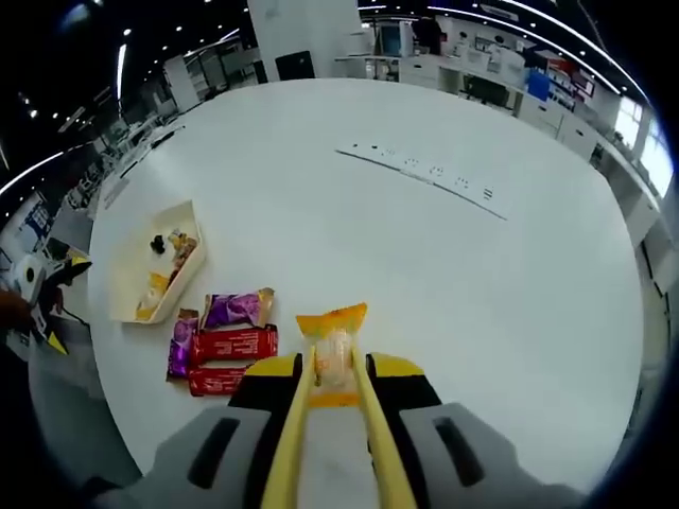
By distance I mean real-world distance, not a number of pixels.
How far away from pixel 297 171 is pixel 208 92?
677.1 centimetres

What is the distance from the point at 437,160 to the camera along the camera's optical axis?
315 millimetres

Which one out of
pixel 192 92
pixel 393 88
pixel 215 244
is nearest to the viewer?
pixel 215 244

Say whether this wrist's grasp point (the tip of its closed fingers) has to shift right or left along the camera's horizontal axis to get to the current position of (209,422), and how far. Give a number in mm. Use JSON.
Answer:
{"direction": "left", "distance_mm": 51}

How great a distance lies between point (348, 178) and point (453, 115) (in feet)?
1.346

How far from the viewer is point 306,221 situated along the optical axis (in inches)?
10.59

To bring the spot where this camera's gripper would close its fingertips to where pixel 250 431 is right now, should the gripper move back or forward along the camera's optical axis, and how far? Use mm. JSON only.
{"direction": "back", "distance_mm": 80}

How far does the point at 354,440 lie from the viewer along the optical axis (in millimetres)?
132

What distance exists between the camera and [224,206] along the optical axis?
12.31 inches

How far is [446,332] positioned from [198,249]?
0.276 meters

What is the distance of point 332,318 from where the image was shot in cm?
13.9

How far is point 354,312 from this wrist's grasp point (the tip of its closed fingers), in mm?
23

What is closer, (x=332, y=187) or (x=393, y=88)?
(x=332, y=187)

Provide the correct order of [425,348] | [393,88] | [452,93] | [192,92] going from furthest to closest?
[192,92], [452,93], [393,88], [425,348]

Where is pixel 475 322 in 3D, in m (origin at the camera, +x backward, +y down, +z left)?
(-0.172, 0.062, -0.130)

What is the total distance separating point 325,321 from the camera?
13.9 cm

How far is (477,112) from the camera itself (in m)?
0.459

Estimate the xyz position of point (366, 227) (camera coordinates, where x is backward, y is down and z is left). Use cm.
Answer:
(-25.1, -3.3, -3.4)

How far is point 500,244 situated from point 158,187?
708 millimetres

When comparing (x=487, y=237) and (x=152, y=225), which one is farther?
(x=152, y=225)

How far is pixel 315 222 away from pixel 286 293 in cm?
9.5

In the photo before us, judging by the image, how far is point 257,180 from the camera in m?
0.338

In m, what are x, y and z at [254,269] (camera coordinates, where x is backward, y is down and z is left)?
(-0.238, 0.015, 0.092)

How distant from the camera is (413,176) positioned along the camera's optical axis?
11.66 inches

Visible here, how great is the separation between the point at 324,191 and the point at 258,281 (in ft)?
0.494

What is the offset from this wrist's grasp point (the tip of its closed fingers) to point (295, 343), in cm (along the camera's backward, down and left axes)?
(-5.9, 2.2, 4.8)

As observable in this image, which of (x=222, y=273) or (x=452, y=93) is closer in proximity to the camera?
(x=222, y=273)
